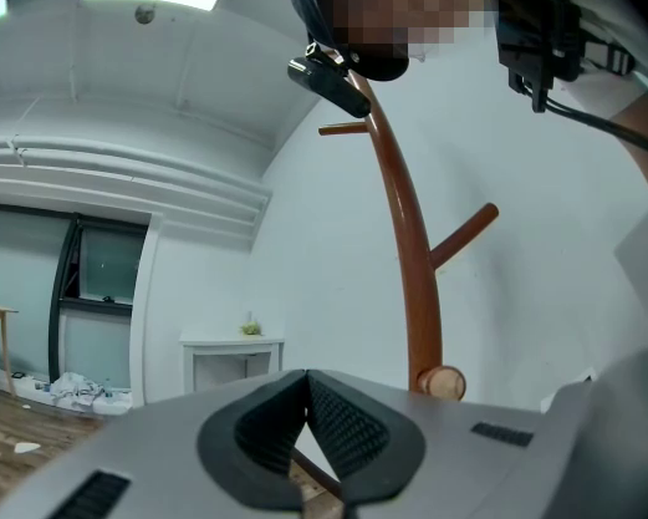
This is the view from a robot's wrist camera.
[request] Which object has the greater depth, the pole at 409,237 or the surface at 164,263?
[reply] The surface at 164,263.
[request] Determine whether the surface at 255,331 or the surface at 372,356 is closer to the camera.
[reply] The surface at 372,356.
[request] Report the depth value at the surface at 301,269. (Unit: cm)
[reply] 110.3 cm.
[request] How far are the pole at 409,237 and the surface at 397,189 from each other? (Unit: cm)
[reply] 3.9 cm.
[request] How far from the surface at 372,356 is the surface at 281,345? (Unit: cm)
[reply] 72.6 cm.
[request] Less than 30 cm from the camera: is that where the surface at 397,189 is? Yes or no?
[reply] Yes.
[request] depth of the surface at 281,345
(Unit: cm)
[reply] 112.9 cm.
